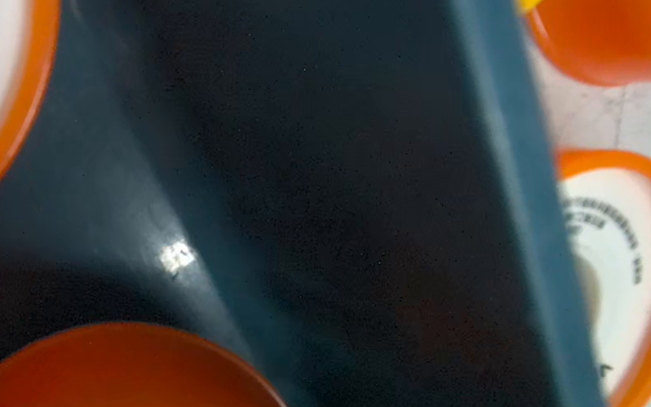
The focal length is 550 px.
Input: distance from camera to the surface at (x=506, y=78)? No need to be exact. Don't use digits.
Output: Fifty-two millimetres
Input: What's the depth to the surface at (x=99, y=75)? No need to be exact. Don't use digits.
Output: Ninety-two millimetres
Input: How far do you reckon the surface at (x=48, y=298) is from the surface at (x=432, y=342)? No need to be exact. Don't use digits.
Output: Sixty-six millimetres
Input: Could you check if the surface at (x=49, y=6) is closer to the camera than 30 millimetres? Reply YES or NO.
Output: NO
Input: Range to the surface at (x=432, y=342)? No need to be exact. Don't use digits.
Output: Seventy-eight millimetres
